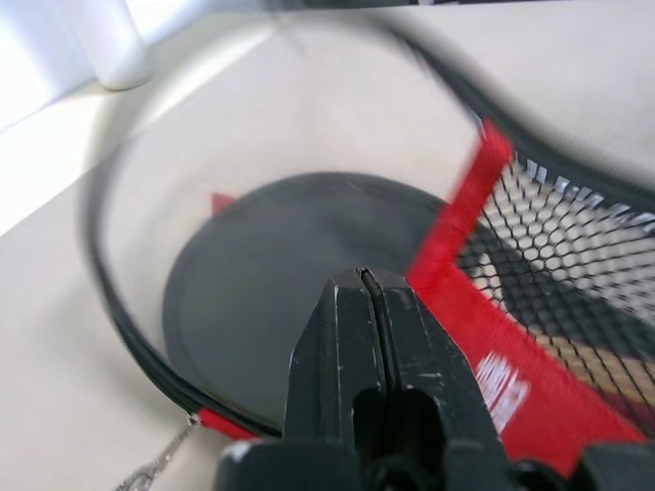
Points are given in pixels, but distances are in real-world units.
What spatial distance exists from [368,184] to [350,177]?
16mm

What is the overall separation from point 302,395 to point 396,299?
26mm

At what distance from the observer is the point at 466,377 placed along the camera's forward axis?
0.207ft

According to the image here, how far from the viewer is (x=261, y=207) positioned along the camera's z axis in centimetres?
28.2

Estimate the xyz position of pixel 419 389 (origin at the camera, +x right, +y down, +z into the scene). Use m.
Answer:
(0.014, 0.021, 0.060)

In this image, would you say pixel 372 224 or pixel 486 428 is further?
pixel 372 224

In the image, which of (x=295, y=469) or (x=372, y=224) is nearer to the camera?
(x=295, y=469)

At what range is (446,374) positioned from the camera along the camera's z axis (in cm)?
6.3

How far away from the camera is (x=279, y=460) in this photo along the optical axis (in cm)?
5.0

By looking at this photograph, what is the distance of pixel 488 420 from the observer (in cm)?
6.0

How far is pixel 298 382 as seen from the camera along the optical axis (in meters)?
0.064

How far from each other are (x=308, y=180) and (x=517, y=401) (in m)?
0.204

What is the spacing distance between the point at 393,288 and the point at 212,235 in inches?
8.21

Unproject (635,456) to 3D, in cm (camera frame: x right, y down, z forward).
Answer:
(4.0, 2.7, 5.2)

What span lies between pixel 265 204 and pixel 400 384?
236 mm

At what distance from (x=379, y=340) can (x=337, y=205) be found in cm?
21.0

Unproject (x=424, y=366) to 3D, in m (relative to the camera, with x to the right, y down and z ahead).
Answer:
(0.015, 0.019, 0.063)

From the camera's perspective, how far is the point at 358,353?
0.064 metres

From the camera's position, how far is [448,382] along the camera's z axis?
0.062 m

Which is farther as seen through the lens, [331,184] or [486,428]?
[331,184]

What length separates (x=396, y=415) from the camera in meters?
0.063
